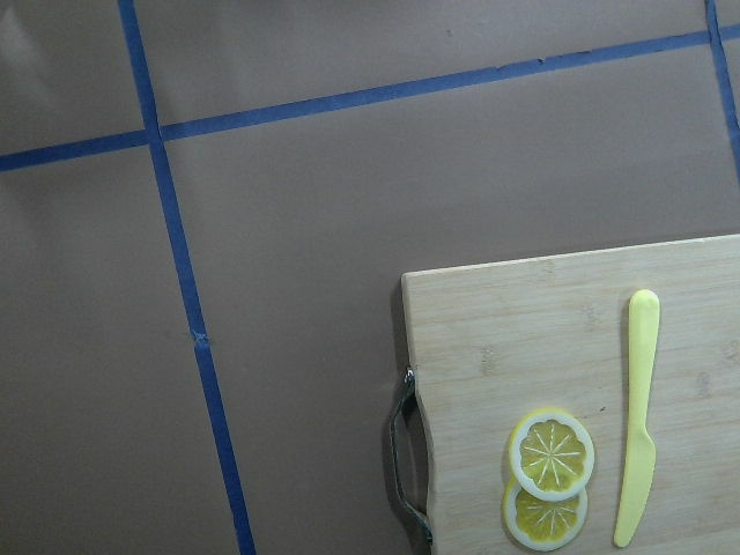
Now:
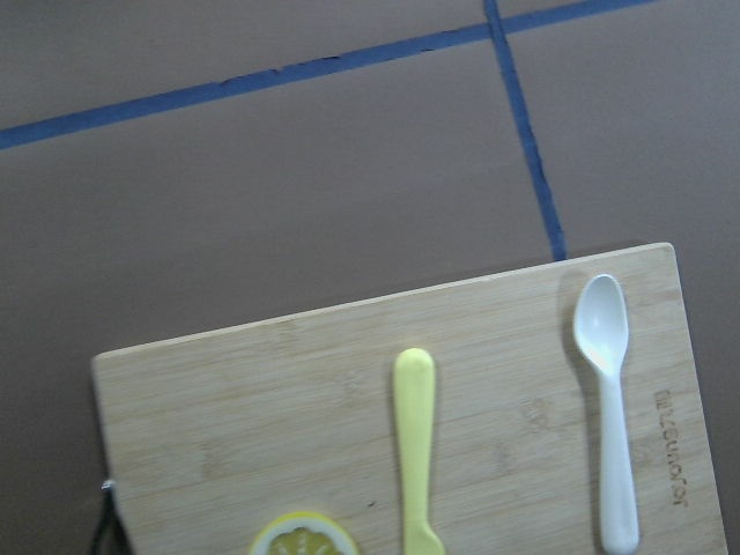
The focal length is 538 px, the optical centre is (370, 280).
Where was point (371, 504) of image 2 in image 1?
[602, 409]
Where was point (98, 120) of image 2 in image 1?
[408, 92]
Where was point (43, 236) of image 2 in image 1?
[363, 179]
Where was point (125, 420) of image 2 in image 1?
[425, 325]
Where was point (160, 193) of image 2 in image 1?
[450, 153]
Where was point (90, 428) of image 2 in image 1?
[389, 331]
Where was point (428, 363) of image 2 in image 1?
[657, 302]
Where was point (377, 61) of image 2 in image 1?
[620, 58]
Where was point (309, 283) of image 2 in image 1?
[557, 233]
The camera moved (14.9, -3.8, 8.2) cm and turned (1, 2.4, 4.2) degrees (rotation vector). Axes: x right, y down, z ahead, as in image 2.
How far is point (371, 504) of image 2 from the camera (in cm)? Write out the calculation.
Match in image 1: (602, 409)
Lens distortion: small
Corrected for the turn = (602, 409) rotated by (-1, -2.4, -4.2) degrees = (586, 400)
Disparity in x = 586 - 371 = 215 px
Pixels from centre = 586 - 370 = 216 px
Depth = (focal length * move right - pixels from centre * move ahead) / disparity = (538 * 14.9 - 216 * 8.2) / 215 = (8016.2 - 1771.2) / 215 = 6245 / 215 = 29.0 cm
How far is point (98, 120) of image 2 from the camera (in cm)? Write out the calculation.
Match in image 1: (408, 92)
Lens distortion: small
Corrected for the turn = (408, 92) rotated by (-1, -2.4, -4.2) degrees = (372, 101)
Disparity in x = 372 - 98 = 274 px
Pixels from centre = 372 - 370 = 2 px
Depth = (focal length * move right - pixels from centre * move ahead) / disparity = (538 * 14.9 - 2 * 8.2) / 274 = (8016.2 - 16.4) / 274 = 7999.8 / 274 = 29.2 cm
